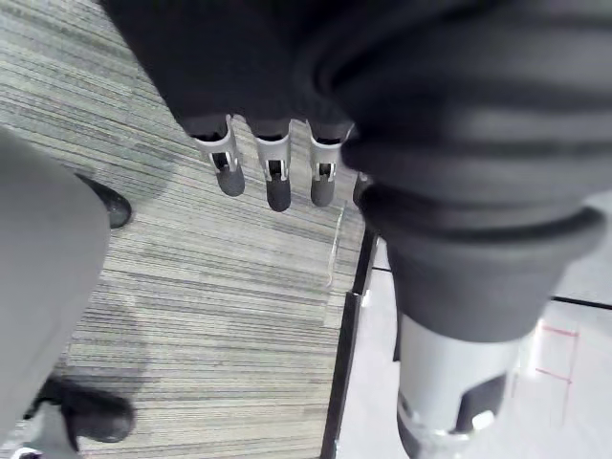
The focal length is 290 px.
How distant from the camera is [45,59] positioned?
0.41 metres

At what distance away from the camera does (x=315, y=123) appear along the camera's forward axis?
11.3 cm

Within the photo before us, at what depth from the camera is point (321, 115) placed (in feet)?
0.27

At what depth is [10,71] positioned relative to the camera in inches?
15.57

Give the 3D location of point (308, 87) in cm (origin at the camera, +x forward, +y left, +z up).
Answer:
(6.9, 0.1, 3.6)

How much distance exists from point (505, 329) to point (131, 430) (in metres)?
0.67

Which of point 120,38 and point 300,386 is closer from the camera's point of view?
point 120,38

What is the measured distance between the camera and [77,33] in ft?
1.39

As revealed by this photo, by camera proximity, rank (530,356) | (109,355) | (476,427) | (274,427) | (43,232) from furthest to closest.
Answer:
(274,427), (109,355), (530,356), (43,232), (476,427)

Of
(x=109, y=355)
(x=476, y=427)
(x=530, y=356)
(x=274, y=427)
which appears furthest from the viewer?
(x=274, y=427)

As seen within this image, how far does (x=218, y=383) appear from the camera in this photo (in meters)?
0.59

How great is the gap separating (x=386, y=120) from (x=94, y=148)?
545mm

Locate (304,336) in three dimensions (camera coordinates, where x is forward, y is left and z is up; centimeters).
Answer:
(67.0, 2.1, -22.5)

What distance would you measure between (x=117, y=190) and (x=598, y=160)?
0.57m

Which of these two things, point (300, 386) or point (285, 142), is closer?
point (285, 142)

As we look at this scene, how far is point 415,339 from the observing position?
0.253ft

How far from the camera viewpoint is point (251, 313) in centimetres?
60.4

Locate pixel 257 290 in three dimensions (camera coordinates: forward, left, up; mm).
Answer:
(605, 117, -108)

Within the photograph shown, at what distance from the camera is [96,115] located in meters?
0.45

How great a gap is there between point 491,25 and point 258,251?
0.58m

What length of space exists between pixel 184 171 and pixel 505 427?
0.63 m

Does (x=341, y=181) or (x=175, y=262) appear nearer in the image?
(x=175, y=262)

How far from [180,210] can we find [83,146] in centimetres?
16.4
